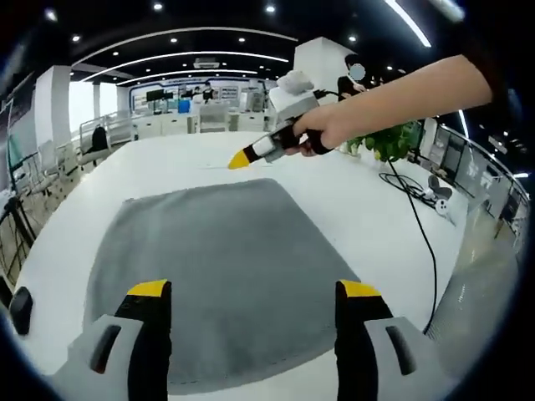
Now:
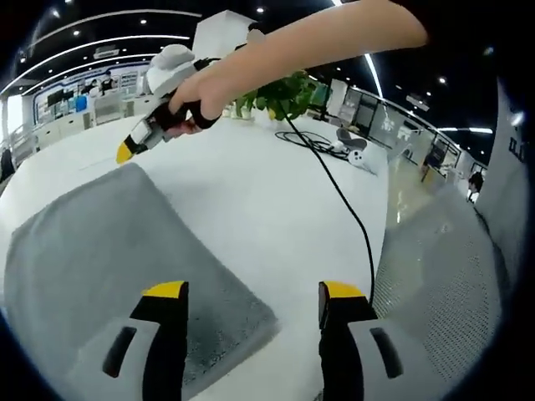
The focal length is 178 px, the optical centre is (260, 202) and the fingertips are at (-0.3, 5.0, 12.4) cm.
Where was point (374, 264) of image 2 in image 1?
[437, 299]
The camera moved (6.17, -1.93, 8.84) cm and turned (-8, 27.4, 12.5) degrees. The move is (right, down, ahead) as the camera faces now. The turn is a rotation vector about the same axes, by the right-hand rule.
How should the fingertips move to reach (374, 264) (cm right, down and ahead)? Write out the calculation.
In image 1: (437, 299)
Lens distortion: too large to triangulate
Depth ≈ 21.0 cm
Right of the camera ≈ 16.8 cm
Down from the camera ≈ 9.1 cm
From the fingertips = (right, down, depth) - fingertips = (16.8, 9.1, 21.0) - (-0.3, 5.0, 12.4) = (17.1, 4.1, 8.6) cm
Between the fingers? no
